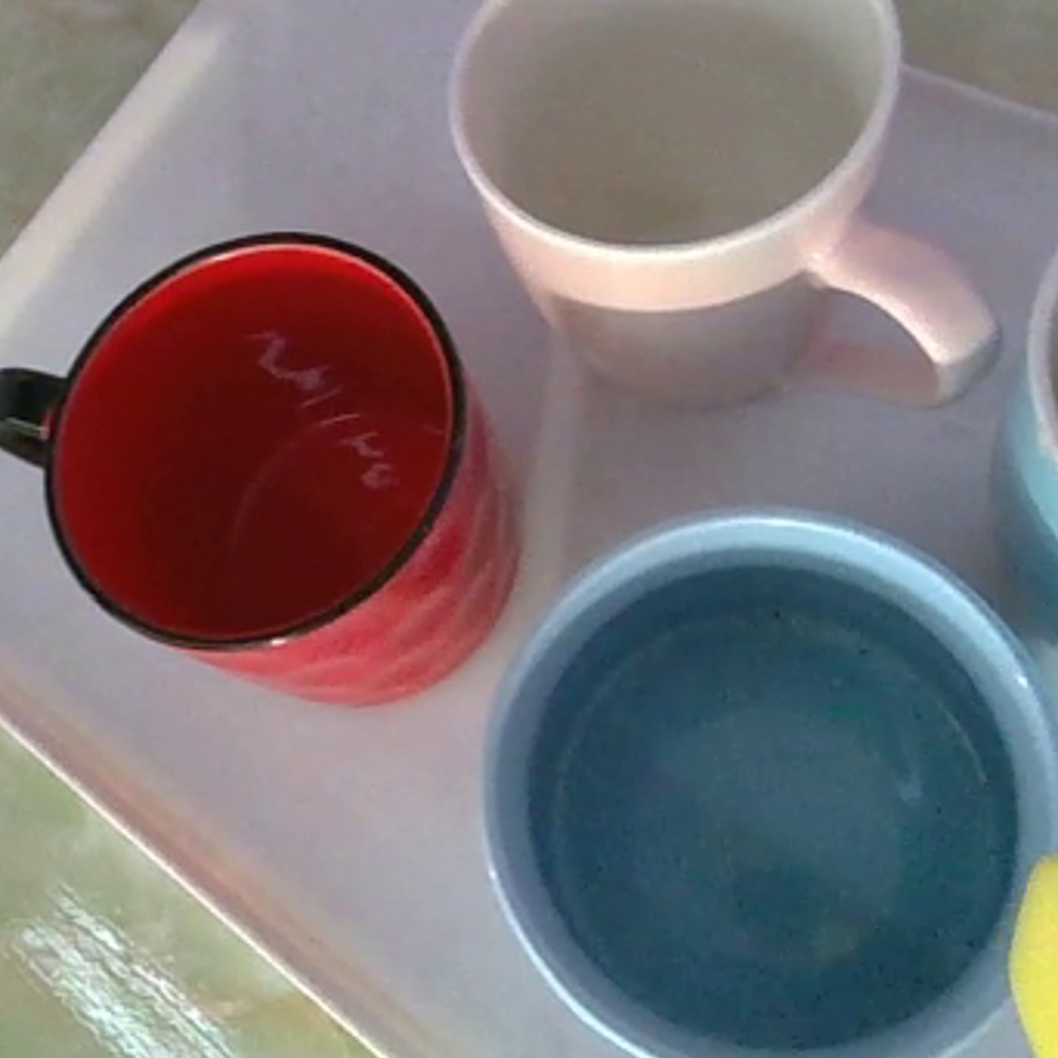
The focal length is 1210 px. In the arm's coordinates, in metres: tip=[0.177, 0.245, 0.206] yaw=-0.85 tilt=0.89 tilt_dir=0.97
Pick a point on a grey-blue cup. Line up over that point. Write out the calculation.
Grey-blue cup: pixel (778, 778)
Going straight down, the gripper lands at: (671, 963)
Gap right in the picture ≈ 0.026 m
Gap up in the picture ≈ 0.037 m
Picture right, in the arm's axes = (cos(yaw), sin(yaw)) = (cos(-0.85), sin(-0.85)) = (0.660, -0.751)
Picture up, in the arm's axes = (-sin(yaw), cos(yaw)) = (0.751, 0.660)
Move = gap right × picture right + gap up × picture up = 0.026 × (0.660, -0.751) + 0.037 × (0.751, 0.660) = (0.045, 0.005) m
Goal = tip + move = (0.177, 0.245) + (0.045, 0.005) = (0.222, 0.250) m
Length of the move = √(0.045² + 0.005²) = 0.045 m
Lined up to begin with (within 0.02 m)? 0.045 ≥ 0.02, so no
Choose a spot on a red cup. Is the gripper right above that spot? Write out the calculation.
Red cup: pixel (264, 447)
Going straight down, the gripper lands at: (671, 963)
Gap right in the picture ≈ -0.085 m
Gap up in the picture ≈ 0.121 m
Picture right, in the arm's axes = (cos(yaw), sin(yaw)) = (cos(-0.85), sin(-0.85)) = (0.660, -0.751)
Picture up, in the arm's axes = (-sin(yaw), cos(yaw)) = (0.751, 0.660)
Move = gap right × picture right + gap up × picture up = -0.085 × (0.660, -0.751) + 0.121 × (0.751, 0.660) = (0.035, 0.144) m
Goal = tip + move = (0.177, 0.245) + (0.035, 0.144) = (0.212, 0.389) m
Length of the move = √(0.035² + 0.144²) = 0.148 m
Lined up (within 0.02 m)? 0.148 ≥ 0.02, so no
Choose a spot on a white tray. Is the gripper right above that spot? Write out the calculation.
White tray: pixel (292, 112)
Going straight down, the gripper lands at: (671, 963)
Gap right in the picture ≈ -0.090 m
Gap up in the picture ≈ 0.245 m
Picture right, in the arm's axes = (cos(yaw), sin(yaw)) = (cos(-0.85), sin(-0.85)) = (0.660, -0.751)
Picture up, in the arm's axes = (-sin(yaw), cos(yaw)) = (0.751, 0.660)
Move = gap right × picture right + gap up × picture up = -0.090 × (0.660, -0.751) + 0.245 × (0.751, 0.660) = (0.125, 0.229) m
Goal = tip + move = (0.177, 0.245) + (0.125, 0.229) = (0.302, 0.474) m
Length of the move = √(0.125² + 0.229²) = 0.261 m
Lined up (within 0.02 m)? 0.261 ≥ 0.02, so no
